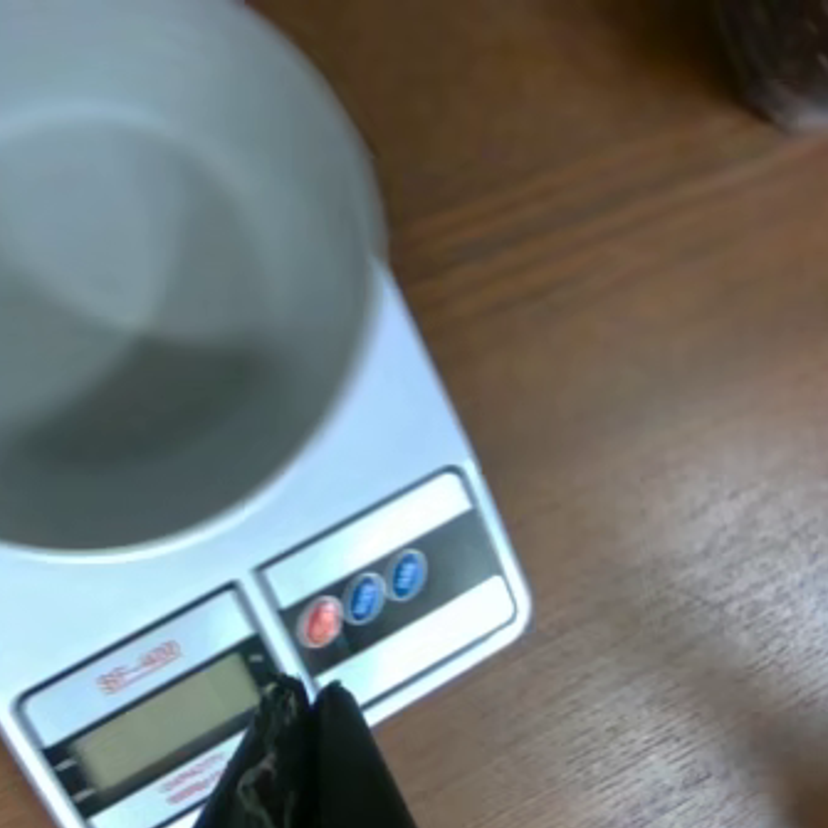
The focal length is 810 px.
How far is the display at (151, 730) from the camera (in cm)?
22.2
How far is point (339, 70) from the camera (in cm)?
25.5
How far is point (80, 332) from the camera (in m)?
0.198
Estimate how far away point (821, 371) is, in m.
0.293
